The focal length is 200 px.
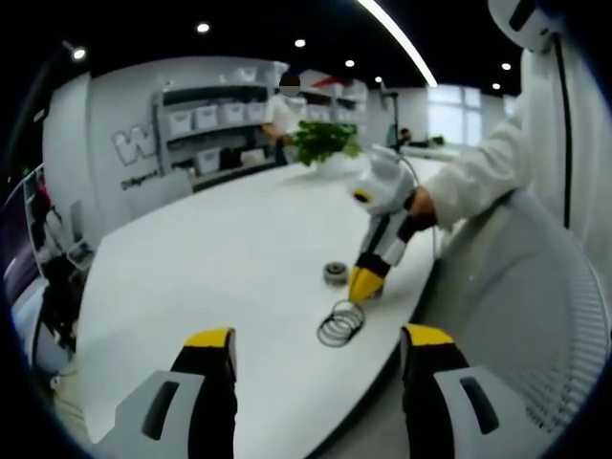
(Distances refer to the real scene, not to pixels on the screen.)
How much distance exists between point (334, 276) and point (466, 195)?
0.239 metres

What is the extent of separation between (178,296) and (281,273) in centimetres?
20.0

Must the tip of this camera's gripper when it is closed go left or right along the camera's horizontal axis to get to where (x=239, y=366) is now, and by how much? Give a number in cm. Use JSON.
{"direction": "left", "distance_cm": 9.0}

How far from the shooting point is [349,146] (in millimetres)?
889

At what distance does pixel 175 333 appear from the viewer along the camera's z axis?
8.88 inches

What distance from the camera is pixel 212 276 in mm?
349

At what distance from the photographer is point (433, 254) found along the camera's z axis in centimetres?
35.2

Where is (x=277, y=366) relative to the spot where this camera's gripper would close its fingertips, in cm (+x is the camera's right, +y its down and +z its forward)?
(-4.4, 9.1, 7.8)

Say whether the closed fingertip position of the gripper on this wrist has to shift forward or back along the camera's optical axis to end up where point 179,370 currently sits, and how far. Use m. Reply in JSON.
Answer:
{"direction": "back", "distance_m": 0.058}

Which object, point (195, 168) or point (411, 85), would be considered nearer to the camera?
point (195, 168)

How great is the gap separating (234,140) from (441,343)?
3106 millimetres

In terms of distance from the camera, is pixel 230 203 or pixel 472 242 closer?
pixel 472 242

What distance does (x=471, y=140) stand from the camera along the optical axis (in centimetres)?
328.4

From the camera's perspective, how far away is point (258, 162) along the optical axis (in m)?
2.507

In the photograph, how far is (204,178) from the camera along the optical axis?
198.0cm

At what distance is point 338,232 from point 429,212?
243 millimetres

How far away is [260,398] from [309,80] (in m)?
4.372

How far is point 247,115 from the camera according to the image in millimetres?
2049

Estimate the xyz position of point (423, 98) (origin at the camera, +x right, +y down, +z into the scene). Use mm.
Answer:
(2751, -3422, 3697)

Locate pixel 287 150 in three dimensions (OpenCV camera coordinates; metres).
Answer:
(-0.225, -0.727, 1.649)

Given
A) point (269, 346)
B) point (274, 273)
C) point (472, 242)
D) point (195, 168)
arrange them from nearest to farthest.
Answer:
point (269, 346) → point (472, 242) → point (274, 273) → point (195, 168)

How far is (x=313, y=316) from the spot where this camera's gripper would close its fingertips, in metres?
0.154

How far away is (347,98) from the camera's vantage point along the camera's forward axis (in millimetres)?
3368

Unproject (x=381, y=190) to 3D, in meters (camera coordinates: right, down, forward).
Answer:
(0.081, -0.052, 0.229)

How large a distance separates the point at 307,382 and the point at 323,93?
12.259 ft

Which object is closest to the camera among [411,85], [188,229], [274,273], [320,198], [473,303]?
[473,303]

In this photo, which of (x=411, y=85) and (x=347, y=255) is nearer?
(x=347, y=255)
